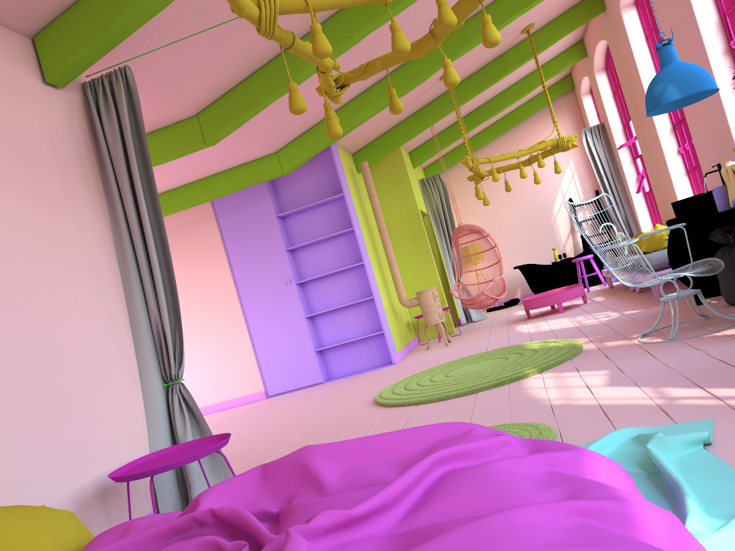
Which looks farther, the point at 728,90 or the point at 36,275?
the point at 728,90

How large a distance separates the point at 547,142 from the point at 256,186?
3.94 metres

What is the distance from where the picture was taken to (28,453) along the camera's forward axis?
2862 millimetres

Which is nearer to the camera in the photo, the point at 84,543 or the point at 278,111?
the point at 84,543

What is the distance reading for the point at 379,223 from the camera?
901cm

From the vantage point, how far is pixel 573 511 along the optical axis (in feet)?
4.68

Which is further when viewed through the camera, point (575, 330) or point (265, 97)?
point (575, 330)

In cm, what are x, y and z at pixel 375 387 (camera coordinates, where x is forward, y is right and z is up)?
(672, 8, -111)

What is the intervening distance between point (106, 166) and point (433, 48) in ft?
7.17

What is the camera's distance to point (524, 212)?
13137 mm

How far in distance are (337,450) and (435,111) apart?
7885mm

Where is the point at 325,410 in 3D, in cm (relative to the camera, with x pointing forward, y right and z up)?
(613, -40, -123)

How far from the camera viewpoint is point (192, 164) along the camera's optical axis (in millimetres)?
7189

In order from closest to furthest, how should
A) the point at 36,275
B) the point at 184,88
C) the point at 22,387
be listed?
the point at 22,387
the point at 36,275
the point at 184,88

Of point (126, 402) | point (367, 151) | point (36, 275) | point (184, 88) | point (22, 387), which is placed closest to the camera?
point (22, 387)

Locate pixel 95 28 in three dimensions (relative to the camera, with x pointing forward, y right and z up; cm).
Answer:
(363, -155, 145)

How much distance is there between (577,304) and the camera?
9.23m

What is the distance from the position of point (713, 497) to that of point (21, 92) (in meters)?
3.78

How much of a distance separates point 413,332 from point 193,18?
675 cm

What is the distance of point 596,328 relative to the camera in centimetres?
637

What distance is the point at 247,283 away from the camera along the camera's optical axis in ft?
28.4

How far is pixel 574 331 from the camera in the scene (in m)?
6.62

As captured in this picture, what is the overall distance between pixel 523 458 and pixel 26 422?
7.48 feet
